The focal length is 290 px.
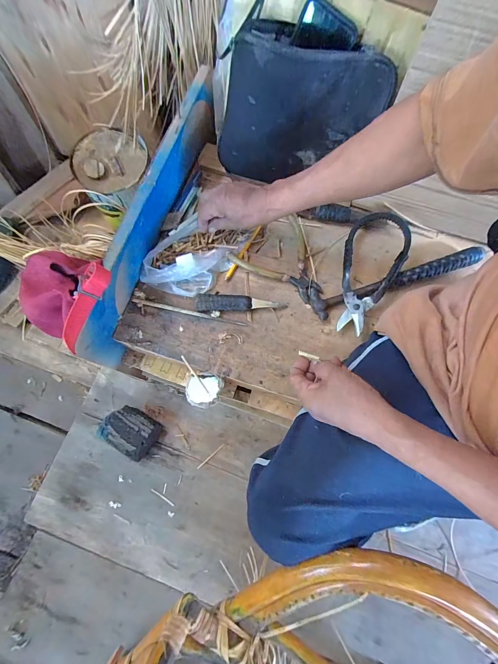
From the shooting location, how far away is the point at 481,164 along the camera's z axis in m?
0.242

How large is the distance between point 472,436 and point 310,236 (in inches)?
14.82

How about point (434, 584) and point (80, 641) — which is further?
point (80, 641)

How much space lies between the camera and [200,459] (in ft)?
2.241

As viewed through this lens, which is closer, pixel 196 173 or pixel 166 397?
pixel 196 173

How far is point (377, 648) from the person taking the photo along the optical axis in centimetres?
59.1

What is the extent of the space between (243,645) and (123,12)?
1003 mm

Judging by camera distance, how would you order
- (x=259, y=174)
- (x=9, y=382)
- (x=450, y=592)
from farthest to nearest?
(x=9, y=382), (x=259, y=174), (x=450, y=592)

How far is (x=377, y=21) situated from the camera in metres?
0.386

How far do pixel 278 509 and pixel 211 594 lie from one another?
1.487 feet

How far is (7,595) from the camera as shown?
0.611 m

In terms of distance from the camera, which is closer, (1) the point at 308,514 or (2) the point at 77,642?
(1) the point at 308,514

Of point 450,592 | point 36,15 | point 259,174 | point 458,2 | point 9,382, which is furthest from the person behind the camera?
point 9,382

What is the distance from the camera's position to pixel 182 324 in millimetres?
467

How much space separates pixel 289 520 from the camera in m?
0.327

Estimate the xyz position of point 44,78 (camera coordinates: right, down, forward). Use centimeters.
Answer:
(-48.1, -59.6, 69.2)

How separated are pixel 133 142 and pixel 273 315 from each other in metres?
0.517

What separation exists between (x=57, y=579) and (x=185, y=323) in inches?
24.73

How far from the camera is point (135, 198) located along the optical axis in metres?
0.420

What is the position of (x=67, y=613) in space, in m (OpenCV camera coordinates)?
(-0.369, 0.572, 0.600)

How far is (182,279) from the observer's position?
470 millimetres

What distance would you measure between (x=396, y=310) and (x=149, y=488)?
632 mm

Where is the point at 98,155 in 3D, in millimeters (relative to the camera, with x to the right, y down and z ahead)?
(-325, -381, 637)
